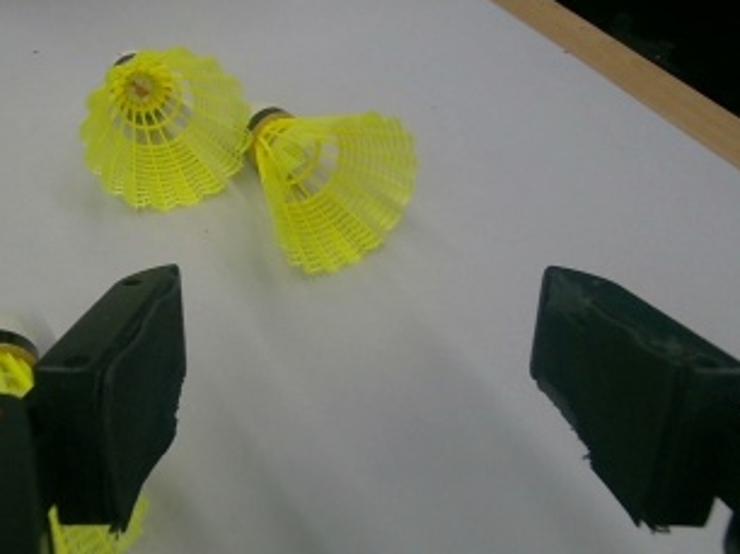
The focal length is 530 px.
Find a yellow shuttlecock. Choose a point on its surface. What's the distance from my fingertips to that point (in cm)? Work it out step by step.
Where the fingertips would meet: pixel (354, 294), depth ≈ 11.2 cm
Yellow shuttlecock: pixel (163, 131), depth ≈ 23.8 cm
Ahead = object depth - fingertip depth = 23.8 - 11.2 = 12.6 cm
Right of the fingertips ≈ -7.7 cm
Down from the fingertips ≈ -6.6 cm
Distance = sqrt(ahead^2 + right^2 + down^2) = sqrt(12.6^2 + (-7.7)^2 + (-6.6)^2) = 16.2 cm
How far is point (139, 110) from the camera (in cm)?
23.7
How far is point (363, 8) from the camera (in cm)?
34.3
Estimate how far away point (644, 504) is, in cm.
7.2
